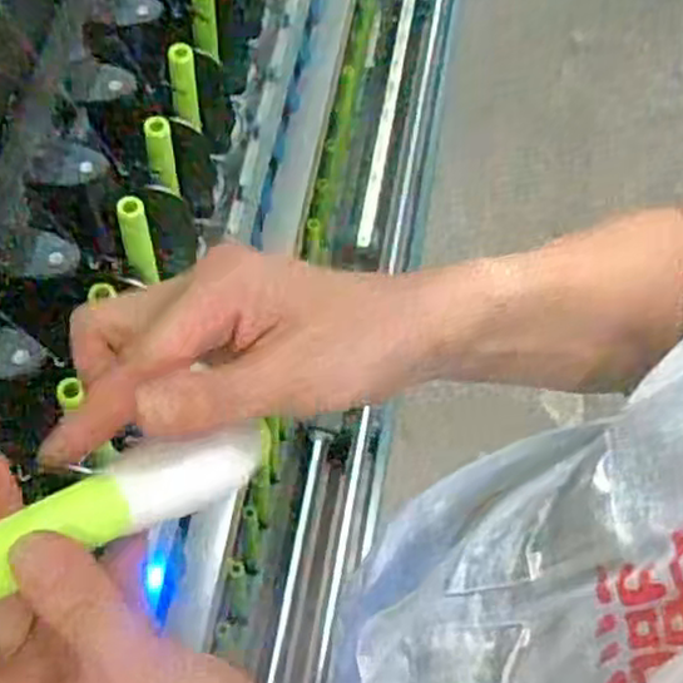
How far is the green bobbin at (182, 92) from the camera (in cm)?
65.1
